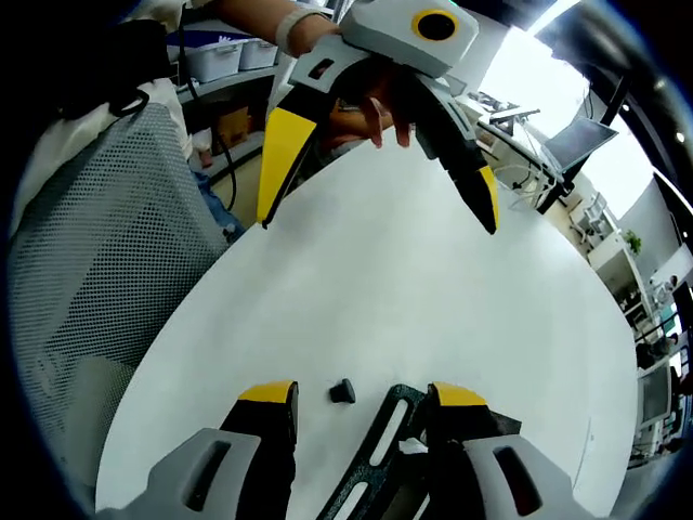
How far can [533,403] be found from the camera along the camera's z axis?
0.17 meters

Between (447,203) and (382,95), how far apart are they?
20.8 cm

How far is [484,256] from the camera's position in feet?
0.88

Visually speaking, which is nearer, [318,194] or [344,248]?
[344,248]

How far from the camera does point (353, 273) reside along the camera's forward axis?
0.680ft

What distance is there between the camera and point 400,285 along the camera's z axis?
8.37 inches

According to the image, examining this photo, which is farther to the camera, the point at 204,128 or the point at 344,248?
the point at 204,128

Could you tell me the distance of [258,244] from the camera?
0.20m

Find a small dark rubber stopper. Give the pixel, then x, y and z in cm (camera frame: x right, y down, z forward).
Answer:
(343, 391), at (-0.9, 7.9, 14.0)

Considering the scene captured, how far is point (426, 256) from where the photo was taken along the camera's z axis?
24.1 centimetres

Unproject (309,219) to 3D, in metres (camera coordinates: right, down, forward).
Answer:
(-0.049, -0.057, 0.230)

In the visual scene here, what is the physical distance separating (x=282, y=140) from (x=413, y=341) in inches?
6.84

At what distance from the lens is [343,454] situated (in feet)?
0.41

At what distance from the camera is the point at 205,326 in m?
0.15

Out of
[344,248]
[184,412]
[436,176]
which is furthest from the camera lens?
[436,176]

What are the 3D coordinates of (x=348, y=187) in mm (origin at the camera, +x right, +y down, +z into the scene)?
(-11, -108, 272)

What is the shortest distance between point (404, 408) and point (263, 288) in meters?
0.15

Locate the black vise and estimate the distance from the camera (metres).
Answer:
(374,456), 0.127 metres

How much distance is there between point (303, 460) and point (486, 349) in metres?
0.19
